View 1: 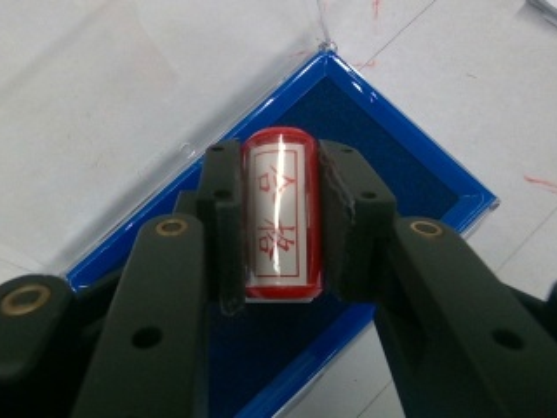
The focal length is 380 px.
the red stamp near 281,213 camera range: 0.101 m
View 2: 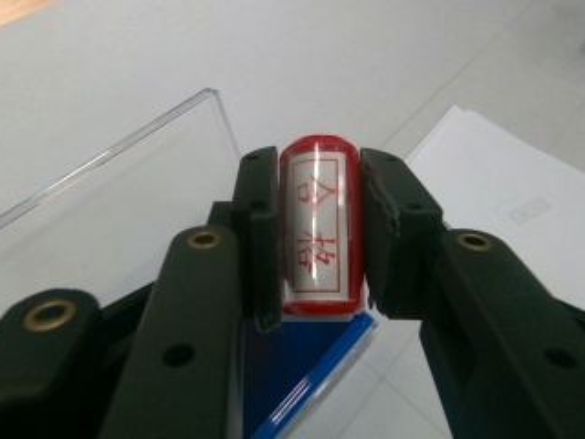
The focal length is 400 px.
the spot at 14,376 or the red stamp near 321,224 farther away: The red stamp near 321,224
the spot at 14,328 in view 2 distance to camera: 0.058 m
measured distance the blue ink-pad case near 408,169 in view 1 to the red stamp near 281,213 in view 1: 0.060 m
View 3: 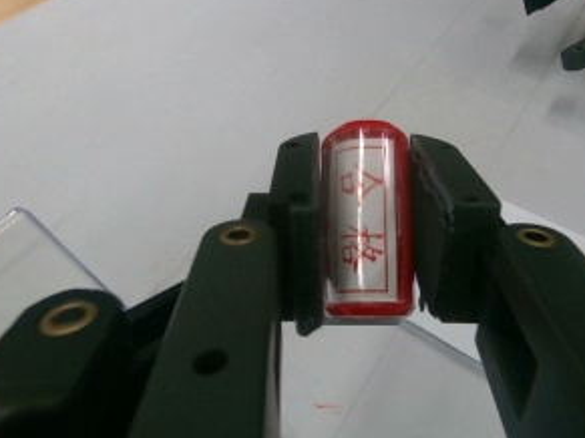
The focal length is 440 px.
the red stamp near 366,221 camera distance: 0.100 m
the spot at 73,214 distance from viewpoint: 0.276 m
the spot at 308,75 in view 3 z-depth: 0.341 m
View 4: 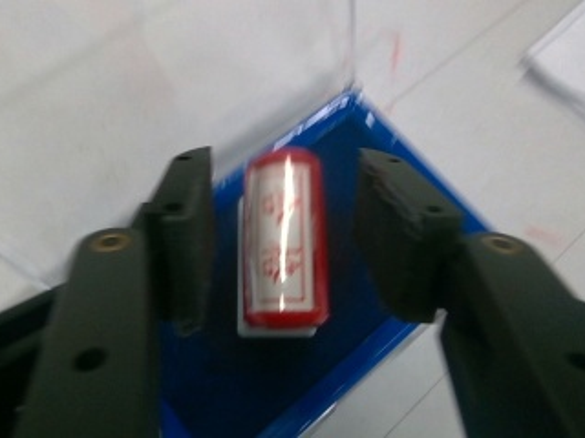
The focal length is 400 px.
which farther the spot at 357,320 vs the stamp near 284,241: The spot at 357,320
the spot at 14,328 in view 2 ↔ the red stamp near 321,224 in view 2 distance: 0.066 m
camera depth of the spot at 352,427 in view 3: 0.209 m
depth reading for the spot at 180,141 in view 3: 0.307 m
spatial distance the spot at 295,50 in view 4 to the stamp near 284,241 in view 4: 0.119 m
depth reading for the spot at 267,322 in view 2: 0.091 m
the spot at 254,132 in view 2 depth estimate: 0.282 m
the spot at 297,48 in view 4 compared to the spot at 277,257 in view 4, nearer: The spot at 277,257 in view 4
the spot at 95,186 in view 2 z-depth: 0.250 m
